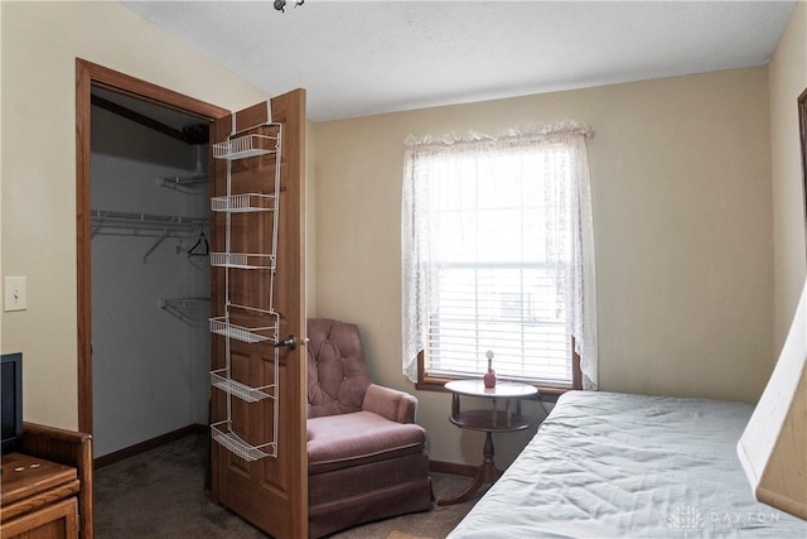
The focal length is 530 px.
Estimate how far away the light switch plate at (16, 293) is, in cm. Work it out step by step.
Edges: (15, 276), (15, 311)
Real size ≈ 12.8 cm
Apparent size = 311 − 276 = 35 px
Distance from the camera = focal length × real size / apparent size = 530 × 12.8 / 35 = 193.8 cm
